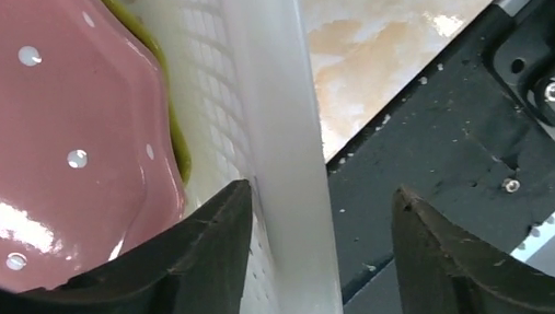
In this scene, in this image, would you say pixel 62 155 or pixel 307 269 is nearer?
pixel 307 269

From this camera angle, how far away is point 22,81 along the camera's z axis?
174mm

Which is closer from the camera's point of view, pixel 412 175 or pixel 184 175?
pixel 184 175

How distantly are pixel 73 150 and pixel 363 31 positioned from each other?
131mm

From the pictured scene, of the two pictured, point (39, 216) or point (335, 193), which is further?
point (335, 193)

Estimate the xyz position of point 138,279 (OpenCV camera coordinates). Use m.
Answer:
(-0.022, 0.019, 0.078)

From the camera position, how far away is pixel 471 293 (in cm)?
7.0

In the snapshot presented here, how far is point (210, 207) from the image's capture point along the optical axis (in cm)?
12.2

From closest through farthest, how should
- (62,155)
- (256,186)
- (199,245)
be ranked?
(199,245) → (256,186) → (62,155)

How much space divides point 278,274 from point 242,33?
0.064m

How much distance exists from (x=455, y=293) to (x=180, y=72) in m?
0.136

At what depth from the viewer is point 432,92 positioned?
0.734 feet

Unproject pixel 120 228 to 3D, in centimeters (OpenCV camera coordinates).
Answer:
(-6.2, 2.8, 19.7)

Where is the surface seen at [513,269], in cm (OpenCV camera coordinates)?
(4.1, 2.0, 8.0)

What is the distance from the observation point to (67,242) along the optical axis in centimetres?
19.7

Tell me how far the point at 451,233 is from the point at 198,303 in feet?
0.175

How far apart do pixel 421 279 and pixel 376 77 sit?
13.5 centimetres

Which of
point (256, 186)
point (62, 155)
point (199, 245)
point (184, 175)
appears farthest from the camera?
point (184, 175)

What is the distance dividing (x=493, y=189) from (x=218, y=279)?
0.192m

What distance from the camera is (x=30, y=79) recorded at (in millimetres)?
174

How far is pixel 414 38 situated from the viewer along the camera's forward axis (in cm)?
21.5

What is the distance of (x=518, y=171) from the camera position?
241 millimetres

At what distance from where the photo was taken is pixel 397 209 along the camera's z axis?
0.436 ft
